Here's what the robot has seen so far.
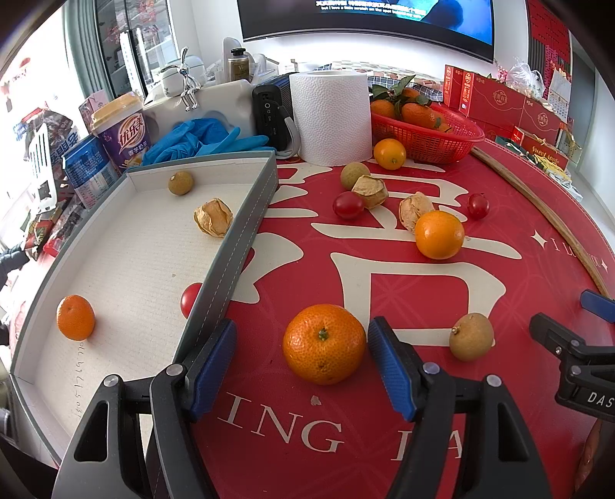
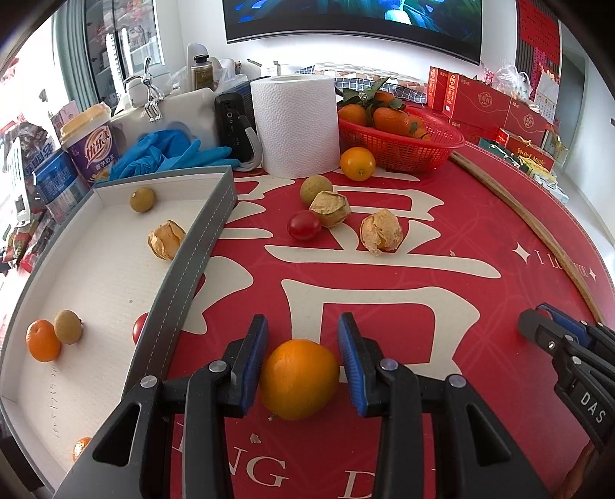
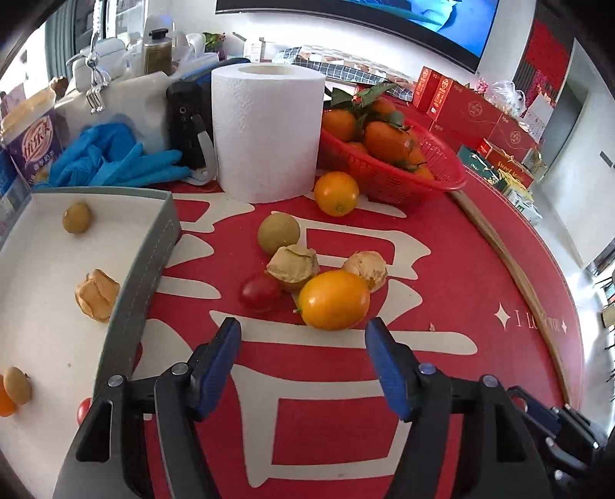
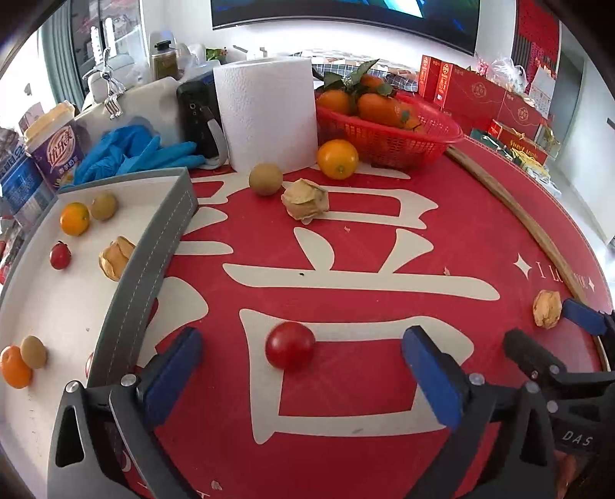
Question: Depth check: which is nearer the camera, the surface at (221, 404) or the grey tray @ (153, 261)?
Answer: surface at (221, 404)

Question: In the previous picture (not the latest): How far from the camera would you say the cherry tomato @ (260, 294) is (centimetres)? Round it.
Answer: 12

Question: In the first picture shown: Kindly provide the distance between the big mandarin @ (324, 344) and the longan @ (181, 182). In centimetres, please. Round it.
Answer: 21

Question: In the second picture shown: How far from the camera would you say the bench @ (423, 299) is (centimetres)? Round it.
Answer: 13

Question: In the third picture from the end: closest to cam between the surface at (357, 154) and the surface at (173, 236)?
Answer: surface at (173, 236)

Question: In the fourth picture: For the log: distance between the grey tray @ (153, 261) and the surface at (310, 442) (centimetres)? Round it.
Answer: 13

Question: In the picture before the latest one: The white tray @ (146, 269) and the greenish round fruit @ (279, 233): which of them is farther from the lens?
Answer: greenish round fruit

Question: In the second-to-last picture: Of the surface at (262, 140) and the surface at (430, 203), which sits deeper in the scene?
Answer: surface at (430, 203)

